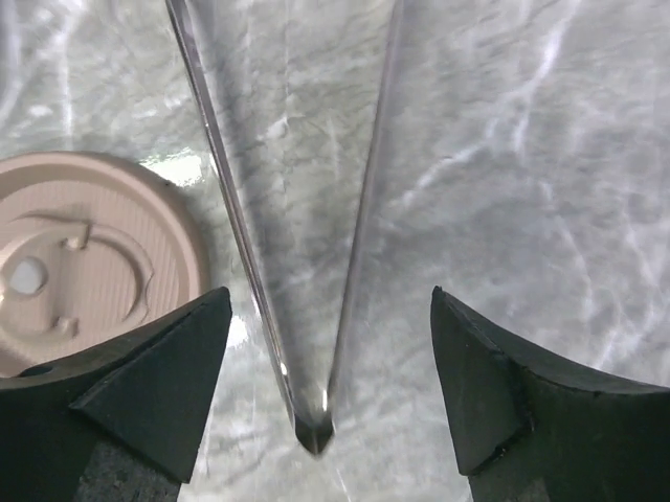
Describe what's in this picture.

Two black gripper fingers are above a grey marbled surface, with a V-shaped metal object like a pair of tweezers between them and a round pinkish-beige lid-like object at the left.

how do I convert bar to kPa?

Multiply the value in bar by 100 to get kPa.

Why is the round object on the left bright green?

It isn't green; the round object on the left is pinkish-beige.

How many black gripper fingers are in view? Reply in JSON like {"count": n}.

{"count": 2}

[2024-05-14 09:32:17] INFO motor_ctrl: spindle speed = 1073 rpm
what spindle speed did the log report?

The log reported a spindle speed of 1073 rpm.

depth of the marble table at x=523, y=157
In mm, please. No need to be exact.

211 millimeters

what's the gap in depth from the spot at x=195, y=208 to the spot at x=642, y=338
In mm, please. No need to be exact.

39 millimeters

